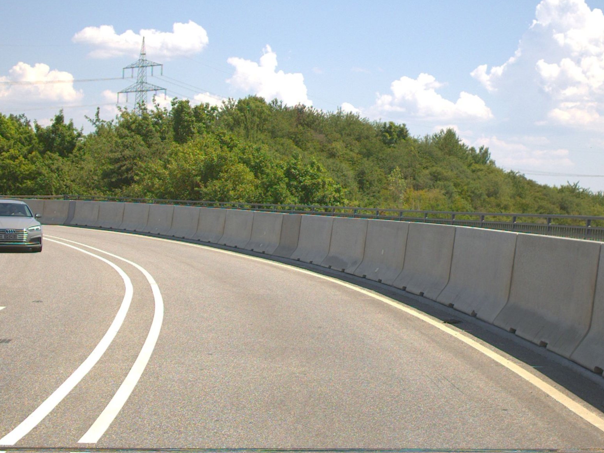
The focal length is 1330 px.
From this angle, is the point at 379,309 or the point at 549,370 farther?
the point at 379,309

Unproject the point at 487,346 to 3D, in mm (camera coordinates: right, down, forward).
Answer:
(2044, 1313, 14680)

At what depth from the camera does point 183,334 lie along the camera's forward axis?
15609mm

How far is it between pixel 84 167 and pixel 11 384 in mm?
64499

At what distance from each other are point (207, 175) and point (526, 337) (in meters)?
50.9

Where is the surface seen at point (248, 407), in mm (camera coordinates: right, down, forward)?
(-409, 1371, 10162)

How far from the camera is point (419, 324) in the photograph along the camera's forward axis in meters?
17.3

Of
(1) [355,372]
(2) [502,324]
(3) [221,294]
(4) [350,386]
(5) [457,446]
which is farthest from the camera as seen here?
(3) [221,294]

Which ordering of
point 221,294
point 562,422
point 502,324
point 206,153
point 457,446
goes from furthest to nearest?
1. point 206,153
2. point 221,294
3. point 502,324
4. point 562,422
5. point 457,446

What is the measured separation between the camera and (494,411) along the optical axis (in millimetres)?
10103

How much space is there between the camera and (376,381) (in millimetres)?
11808

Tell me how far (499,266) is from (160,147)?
59.0m

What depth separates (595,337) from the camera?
41.6 feet

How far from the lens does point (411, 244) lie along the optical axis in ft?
77.4

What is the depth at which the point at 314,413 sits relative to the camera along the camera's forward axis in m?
10.0

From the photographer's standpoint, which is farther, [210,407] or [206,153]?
[206,153]

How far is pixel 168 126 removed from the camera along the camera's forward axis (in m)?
74.5

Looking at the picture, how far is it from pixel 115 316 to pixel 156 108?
5892 centimetres

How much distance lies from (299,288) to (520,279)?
8.40 metres

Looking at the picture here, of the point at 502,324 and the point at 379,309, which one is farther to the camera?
the point at 379,309

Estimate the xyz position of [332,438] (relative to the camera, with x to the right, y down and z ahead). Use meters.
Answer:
(0.21, 1.42, 9.00)

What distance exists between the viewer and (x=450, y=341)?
598 inches

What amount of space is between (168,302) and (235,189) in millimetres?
43603
